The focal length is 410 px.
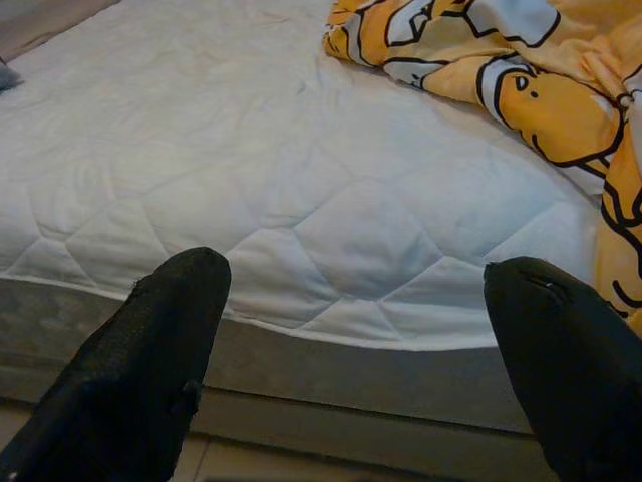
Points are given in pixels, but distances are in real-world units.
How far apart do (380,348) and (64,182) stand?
0.434m

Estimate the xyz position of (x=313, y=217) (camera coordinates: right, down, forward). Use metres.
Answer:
(-0.011, -0.022, 0.400)

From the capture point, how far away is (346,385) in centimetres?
49.1

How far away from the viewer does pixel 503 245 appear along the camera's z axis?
34.8 centimetres

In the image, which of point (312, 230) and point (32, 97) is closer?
point (312, 230)

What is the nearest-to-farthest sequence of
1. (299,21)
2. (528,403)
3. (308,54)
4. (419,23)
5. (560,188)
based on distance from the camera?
(528,403) < (560,188) < (419,23) < (308,54) < (299,21)

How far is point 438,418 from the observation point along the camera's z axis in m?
0.502

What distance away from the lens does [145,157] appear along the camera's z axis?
1.660 feet

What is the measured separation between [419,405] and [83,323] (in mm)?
443

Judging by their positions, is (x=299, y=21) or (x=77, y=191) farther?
(x=299, y=21)

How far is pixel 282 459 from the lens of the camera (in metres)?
0.778

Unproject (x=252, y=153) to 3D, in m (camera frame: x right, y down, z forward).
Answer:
(-0.083, -0.100, 0.471)

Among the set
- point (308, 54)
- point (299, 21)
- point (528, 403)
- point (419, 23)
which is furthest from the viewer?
point (299, 21)

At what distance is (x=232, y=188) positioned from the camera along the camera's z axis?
439mm

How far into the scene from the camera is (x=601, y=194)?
0.335 meters

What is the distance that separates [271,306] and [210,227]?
103 millimetres

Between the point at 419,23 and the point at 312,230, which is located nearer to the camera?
the point at 312,230

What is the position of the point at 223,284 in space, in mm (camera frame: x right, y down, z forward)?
(-25, 11, 99)

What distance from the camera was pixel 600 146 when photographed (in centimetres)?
34.2

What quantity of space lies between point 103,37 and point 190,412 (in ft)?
3.609

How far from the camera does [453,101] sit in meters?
0.467

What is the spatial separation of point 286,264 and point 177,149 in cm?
22.9

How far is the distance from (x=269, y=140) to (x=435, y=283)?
25.8 centimetres
